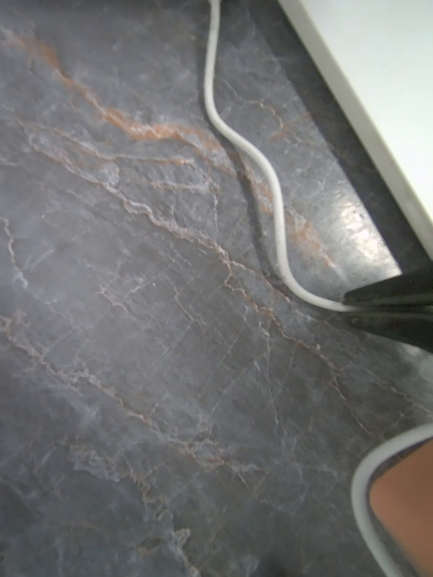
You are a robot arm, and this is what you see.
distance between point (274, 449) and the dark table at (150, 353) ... 57 millimeters
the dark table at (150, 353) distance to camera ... 93 millimeters
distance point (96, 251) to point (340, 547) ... 143 millimeters
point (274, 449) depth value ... 86 millimeters
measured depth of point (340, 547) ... 79 millimeters
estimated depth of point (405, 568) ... 77 millimeters
